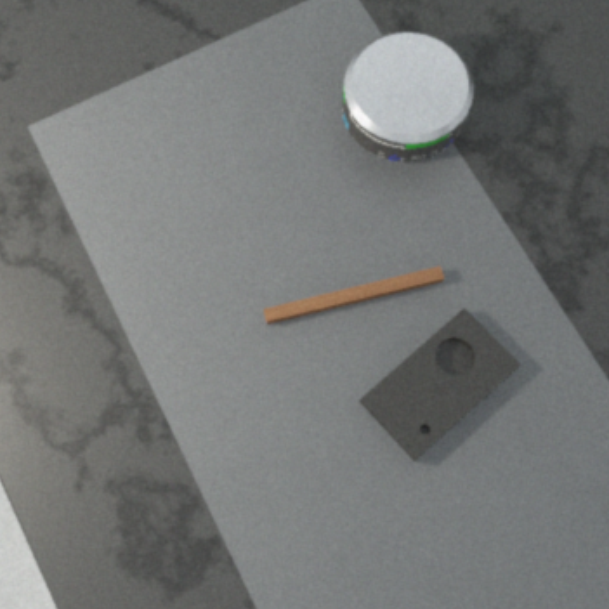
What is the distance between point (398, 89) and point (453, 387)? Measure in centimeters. 20 cm
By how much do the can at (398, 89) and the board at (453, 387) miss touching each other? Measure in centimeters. 11 cm
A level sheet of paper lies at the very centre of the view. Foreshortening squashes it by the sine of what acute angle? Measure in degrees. 72°
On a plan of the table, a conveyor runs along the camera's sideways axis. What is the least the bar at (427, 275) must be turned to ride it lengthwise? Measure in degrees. 15°
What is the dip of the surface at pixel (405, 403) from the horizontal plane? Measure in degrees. 0°
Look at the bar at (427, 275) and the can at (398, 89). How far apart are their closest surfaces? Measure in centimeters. 8 cm
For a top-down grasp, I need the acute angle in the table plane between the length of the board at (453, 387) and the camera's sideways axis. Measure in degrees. 42°
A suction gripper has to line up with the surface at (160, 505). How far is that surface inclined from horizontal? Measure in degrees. 0°
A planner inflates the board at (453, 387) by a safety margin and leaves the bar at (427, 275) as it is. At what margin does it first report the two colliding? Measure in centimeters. 2 cm
